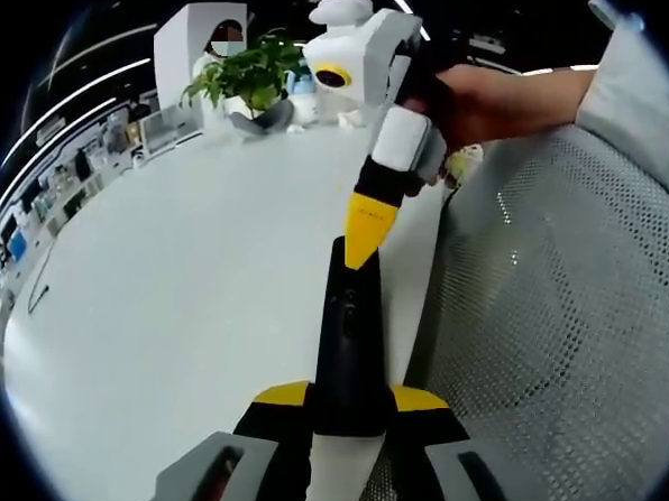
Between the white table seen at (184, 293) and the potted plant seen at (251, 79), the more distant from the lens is the potted plant.
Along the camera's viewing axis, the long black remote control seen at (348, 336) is 0.121 meters out.
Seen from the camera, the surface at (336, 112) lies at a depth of 0.546 meters.
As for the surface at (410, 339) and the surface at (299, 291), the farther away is the surface at (299, 291).
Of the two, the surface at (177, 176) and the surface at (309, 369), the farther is the surface at (177, 176).
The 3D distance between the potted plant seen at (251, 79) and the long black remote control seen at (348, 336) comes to 0.679 meters.
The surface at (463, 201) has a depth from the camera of 0.223 meters.
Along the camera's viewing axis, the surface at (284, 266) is 0.196 meters out.
